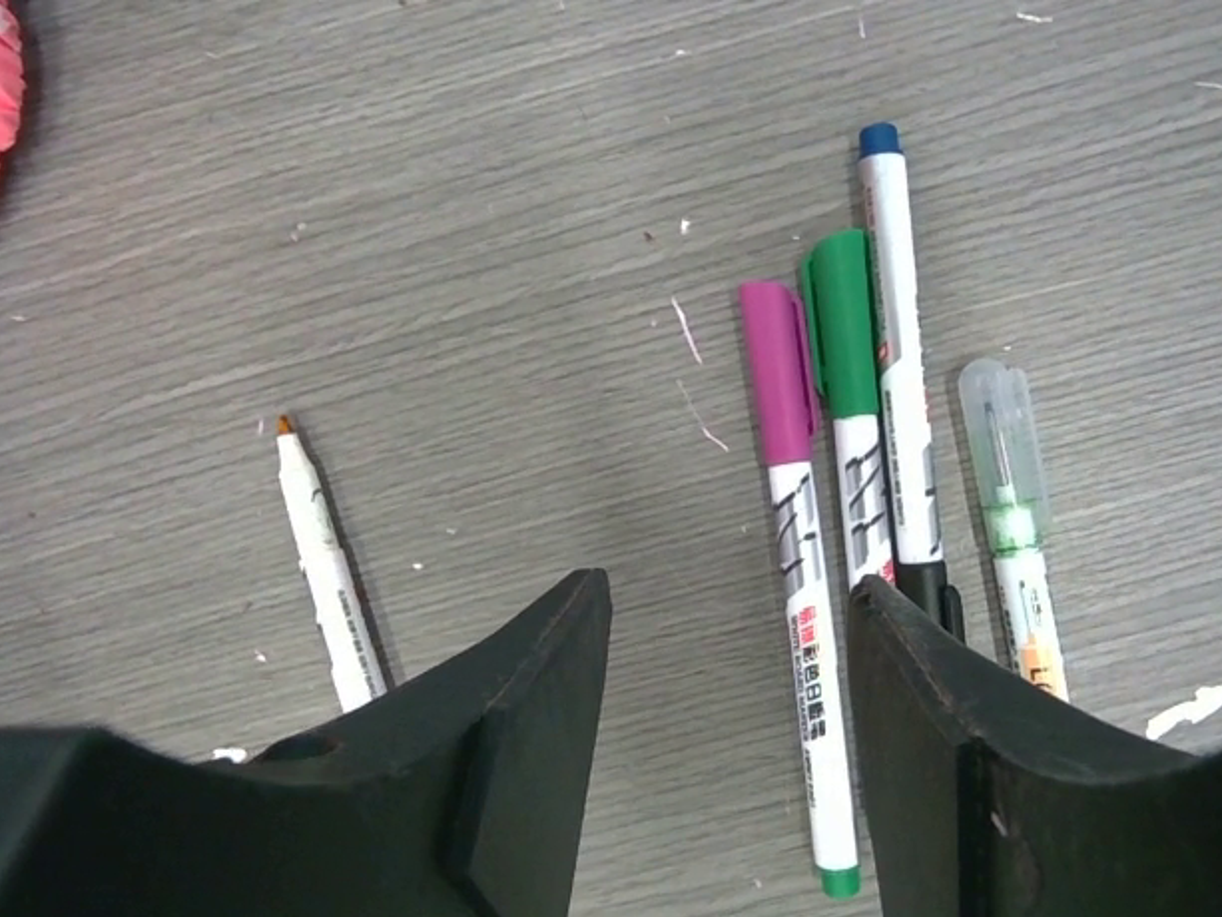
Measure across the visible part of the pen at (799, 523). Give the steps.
Real span ≈ 13.8 cm
Edge pixels: (769, 283), (847, 896)
Span in the image = sqrt((847 - 769)^2 + (896 - 283)^2) = 618 px
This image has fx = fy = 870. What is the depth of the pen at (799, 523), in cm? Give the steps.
Depth = focal length * real span / span in the image = 870 * 13.8 / 618 = 19.4 cm
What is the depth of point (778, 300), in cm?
19.1
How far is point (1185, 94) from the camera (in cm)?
19.9
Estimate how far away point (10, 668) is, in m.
0.208
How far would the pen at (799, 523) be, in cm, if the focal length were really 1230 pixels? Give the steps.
Depth = focal length * real span / span in the image = 1230 * 13.8 / 618 = 27.5 cm
